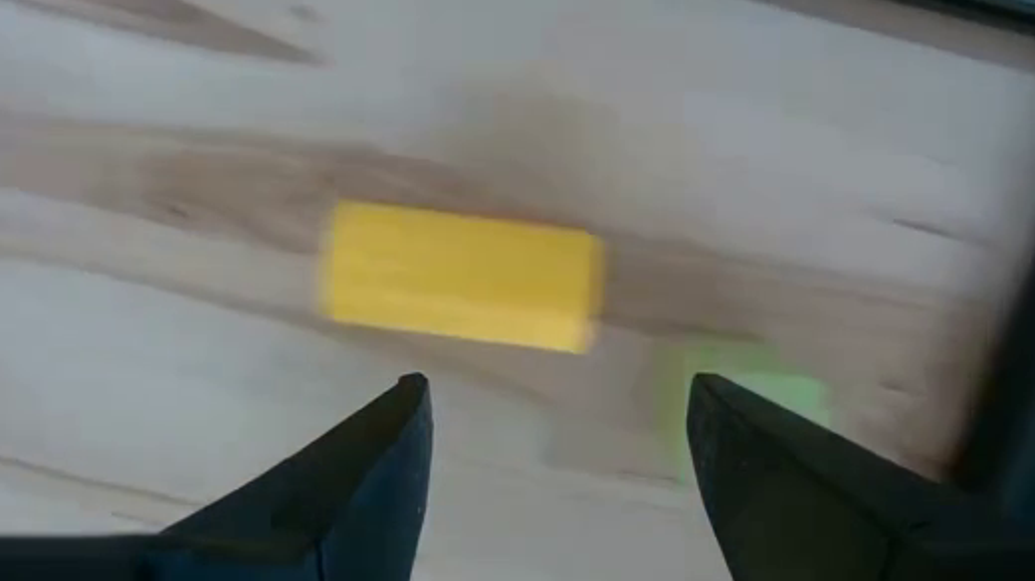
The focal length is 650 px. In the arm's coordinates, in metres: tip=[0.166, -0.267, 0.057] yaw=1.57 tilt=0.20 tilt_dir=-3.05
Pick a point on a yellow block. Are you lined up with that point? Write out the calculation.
Yellow block: pixel (462, 275)
Spot straight below the gripper: (549, 352)
Gap right in the picture ≈ -0.020 m
Gap up in the picture ≈ 0.017 m
Picture right, in the arm's axes = (cos(yaw), sin(yaw)) = (cos(1.57), sin(1.57)) = (0.001, 1.000)
Picture up, in the arm's axes = (-sin(yaw), cos(yaw)) = (-1.000, 0.001)
Move = gap right × picture right + gap up × picture up = -0.020 × (0.001, 1.000) + 0.017 × (-1.000, 0.001) = (-0.017, -0.020) m
Target = tip + move = (0.166, -0.267) + (-0.017, -0.020) = (0.149, -0.287) m
Length of the move = √((-0.017)² + (-0.020)²) = 0.026 m
Lined up (within 0.02 m)? 0.026 ≥ 0.02, so no
